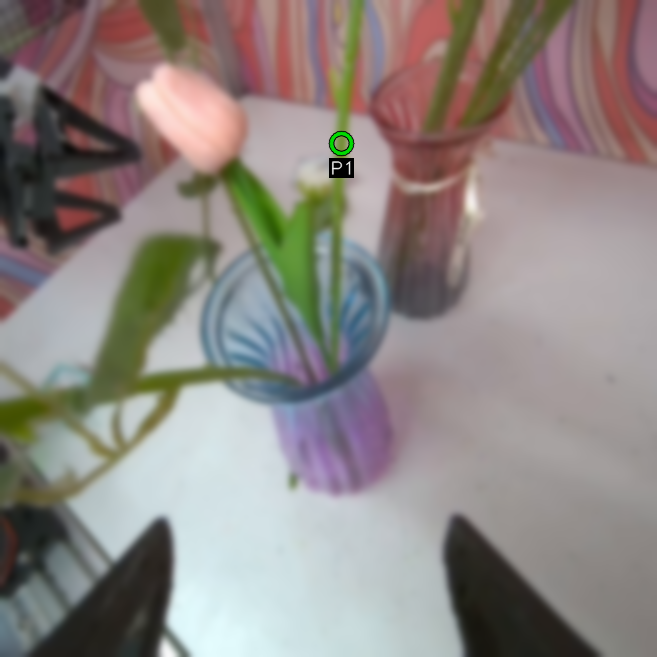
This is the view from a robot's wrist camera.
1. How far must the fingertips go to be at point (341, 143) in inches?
5.6 in, roughly.
